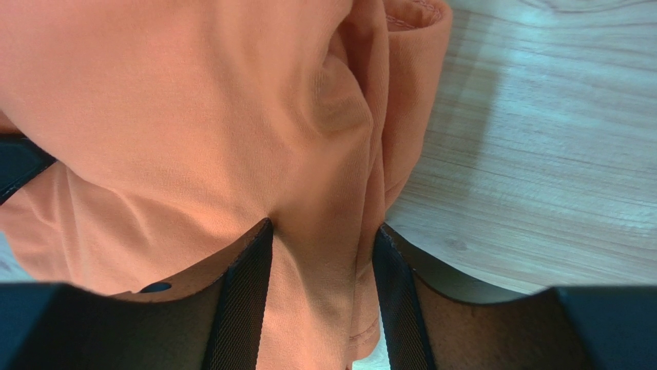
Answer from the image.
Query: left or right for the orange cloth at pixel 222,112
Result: left
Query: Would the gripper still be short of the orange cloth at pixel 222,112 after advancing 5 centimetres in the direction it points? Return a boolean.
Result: false
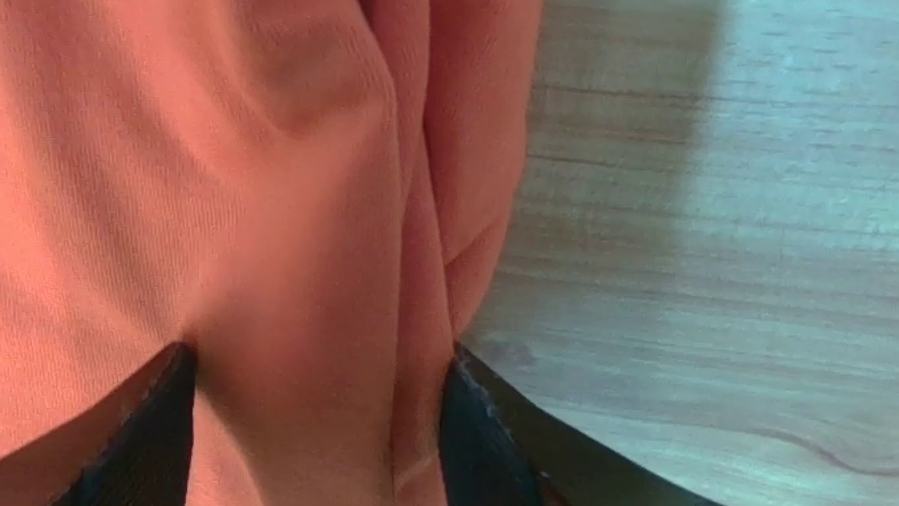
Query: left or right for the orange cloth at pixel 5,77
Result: left
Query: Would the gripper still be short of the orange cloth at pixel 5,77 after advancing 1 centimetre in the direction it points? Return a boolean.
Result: true
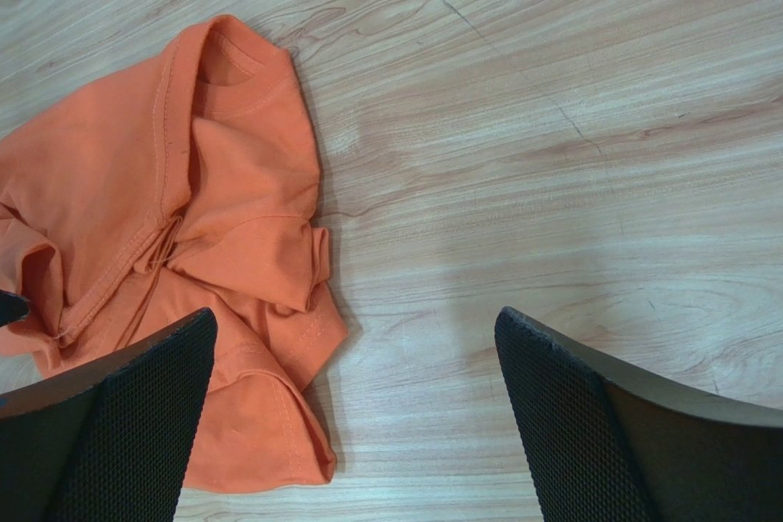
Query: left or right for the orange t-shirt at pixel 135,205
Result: left
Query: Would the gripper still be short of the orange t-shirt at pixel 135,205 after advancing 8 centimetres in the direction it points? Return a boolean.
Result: true
